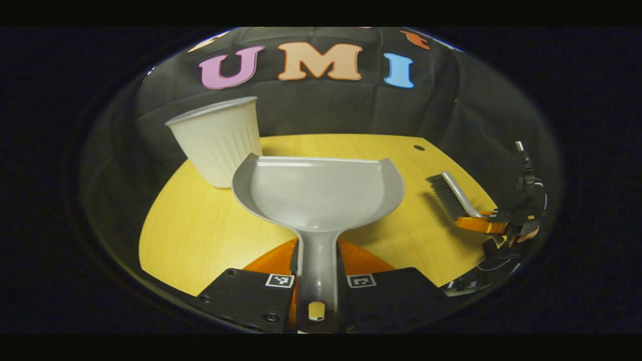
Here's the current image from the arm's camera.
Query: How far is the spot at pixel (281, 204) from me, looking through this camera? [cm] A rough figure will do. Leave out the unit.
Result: 17
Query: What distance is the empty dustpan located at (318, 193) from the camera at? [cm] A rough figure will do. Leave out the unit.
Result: 18
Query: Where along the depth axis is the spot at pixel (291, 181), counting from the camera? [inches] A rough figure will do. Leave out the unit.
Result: 8
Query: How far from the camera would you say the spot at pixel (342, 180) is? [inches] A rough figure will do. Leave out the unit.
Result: 8
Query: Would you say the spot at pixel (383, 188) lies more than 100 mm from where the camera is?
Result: Yes.
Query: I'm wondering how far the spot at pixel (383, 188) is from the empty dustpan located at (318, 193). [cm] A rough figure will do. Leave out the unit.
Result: 8
